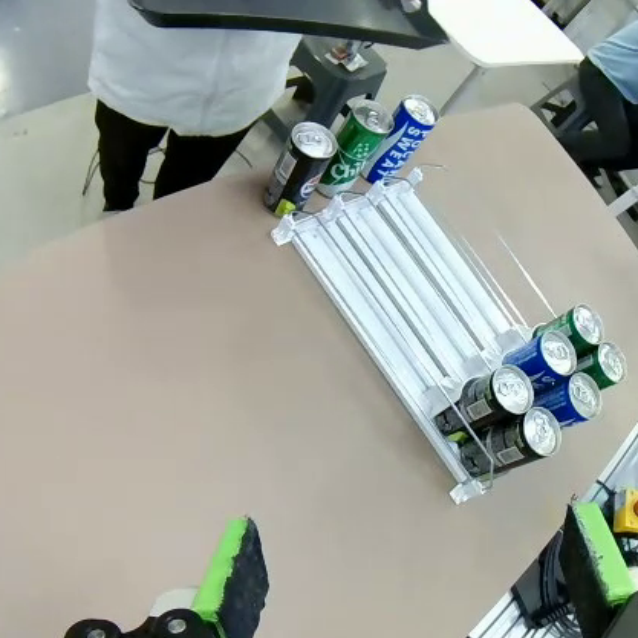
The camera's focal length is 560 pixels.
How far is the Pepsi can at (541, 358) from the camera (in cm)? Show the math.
Physical span ~ 5.2 cm
Edges: (531, 341), (556, 383)
Apparent span = sqrt((556 - 531)**2 + (383 - 341)**2) = 49 px
Distance = focal length * physical span / apparent span = 560 * 5.2 / 49 = 59.4 cm
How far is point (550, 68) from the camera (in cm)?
310.0
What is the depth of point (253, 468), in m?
0.523
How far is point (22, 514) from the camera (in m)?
0.407
